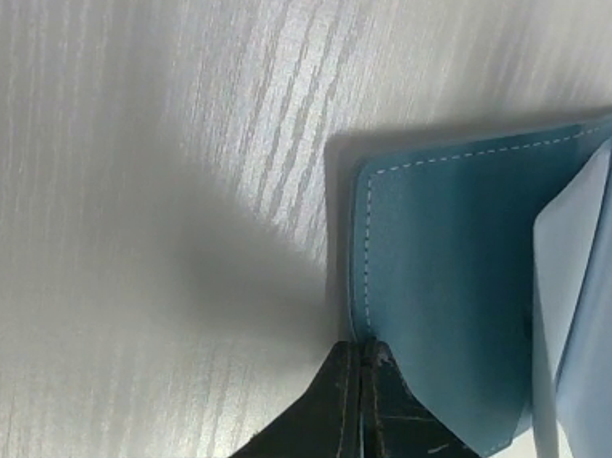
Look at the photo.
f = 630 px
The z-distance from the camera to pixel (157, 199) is 11.9 cm.
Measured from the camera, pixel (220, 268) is 13.0 cm away.
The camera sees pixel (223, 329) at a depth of 13.7 cm.
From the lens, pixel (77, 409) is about 13.1 cm away.
